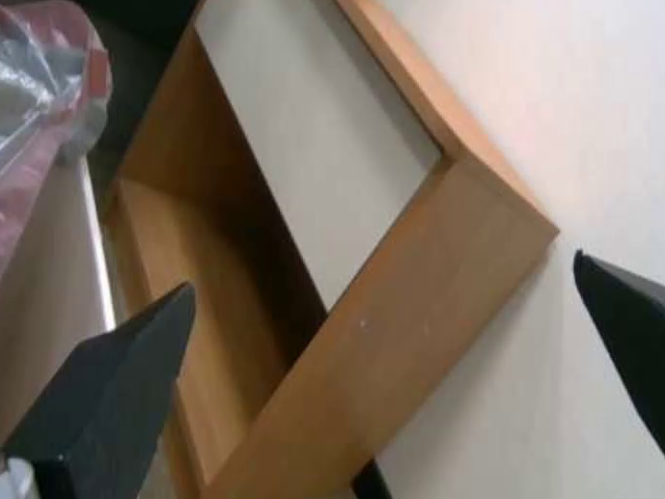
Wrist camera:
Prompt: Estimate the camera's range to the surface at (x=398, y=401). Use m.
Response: 0.674

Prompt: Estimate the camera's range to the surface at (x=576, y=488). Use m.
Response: 0.602

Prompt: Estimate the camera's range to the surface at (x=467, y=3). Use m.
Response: 0.747

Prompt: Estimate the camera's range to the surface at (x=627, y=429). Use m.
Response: 0.568

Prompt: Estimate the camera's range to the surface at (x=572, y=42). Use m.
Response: 0.639

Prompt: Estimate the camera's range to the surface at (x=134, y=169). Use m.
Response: 0.693

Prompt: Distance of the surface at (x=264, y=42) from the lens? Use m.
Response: 0.527

